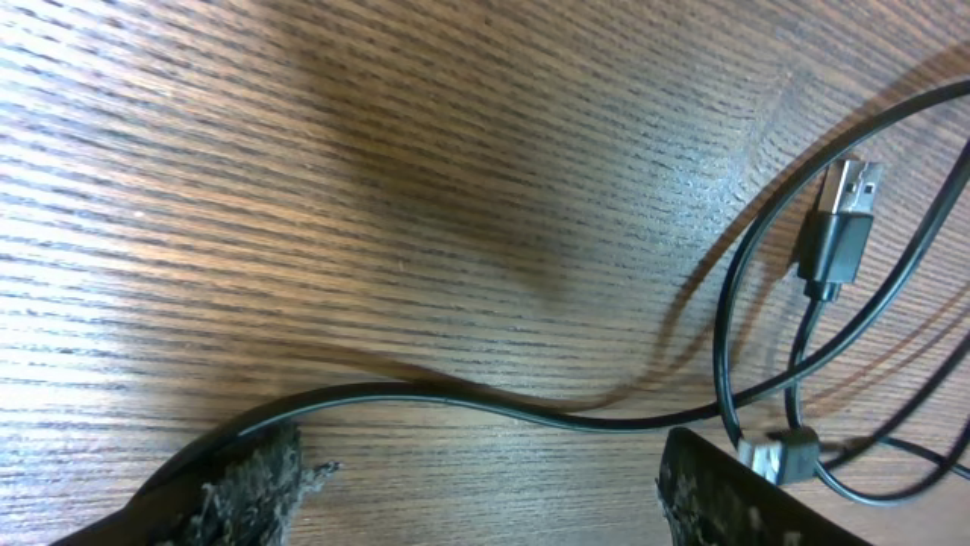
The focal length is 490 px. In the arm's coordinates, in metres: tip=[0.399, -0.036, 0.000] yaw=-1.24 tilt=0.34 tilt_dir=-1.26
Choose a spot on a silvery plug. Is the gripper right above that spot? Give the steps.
Silvery plug: at (776, 454)
Spot straight below the gripper: (460, 401)
Gap right in the image ~ 0.108 m
Gap up in the image ~ -0.052 m
Image right, in the arm's axes = (cos(yaw), sin(yaw)) = (cos(-1.24), sin(-1.24)) = (0.325, -0.946)
Image up, in the arm's axes = (-sin(yaw), cos(yaw)) = (0.946, 0.325)
Move = gap right * image right + gap up * image up = 0.108 * (0.325, -0.946) + (-0.052) * (0.946, 0.325) = (-0.014, -0.119) m
Target = tip + move = (0.399, -0.036) + (-0.014, -0.119) = (0.385, -0.155) m
Length of the move = sqrt((-0.014)**2 + (-0.119)**2) = 0.120 m
Lined up (within 0.02 m)? 0.120 >= 0.02, so no
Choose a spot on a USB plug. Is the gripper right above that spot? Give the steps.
USB plug: at (841, 220)
Spot straight below the gripper: (460, 401)
Gap right in the image ~ 0.097 m
Gap up in the image ~ 0.031 m
Image right, in the arm's axes = (cos(yaw), sin(yaw)) = (cos(-1.24), sin(-1.24)) = (0.325, -0.946)
Image up, in the arm's axes = (-sin(yaw), cos(yaw)) = (0.946, 0.325)
Move = gap right * image right + gap up * image up = 0.097 * (0.325, -0.946) + 0.031 * (0.946, 0.325) = (0.061, -0.082) m
Target = tip + move = (0.399, -0.036) + (0.061, -0.082) = (0.460, -0.118) m
Length of the move = sqrt(0.061**2 + (-0.082)**2) = 0.102 m
Lined up (within 0.02 m)? 0.102 >= 0.02, so no
